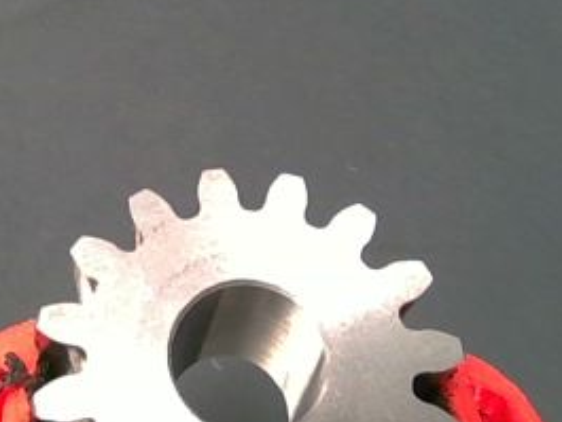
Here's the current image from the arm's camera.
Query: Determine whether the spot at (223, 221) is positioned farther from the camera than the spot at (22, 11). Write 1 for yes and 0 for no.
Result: 0
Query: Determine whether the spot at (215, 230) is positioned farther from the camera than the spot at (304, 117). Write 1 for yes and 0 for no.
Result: 0
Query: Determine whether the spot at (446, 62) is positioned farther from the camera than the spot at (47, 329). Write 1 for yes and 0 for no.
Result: 1
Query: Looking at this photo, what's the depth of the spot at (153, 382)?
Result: 8.1 cm
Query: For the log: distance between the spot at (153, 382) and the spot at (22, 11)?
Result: 17.9 cm
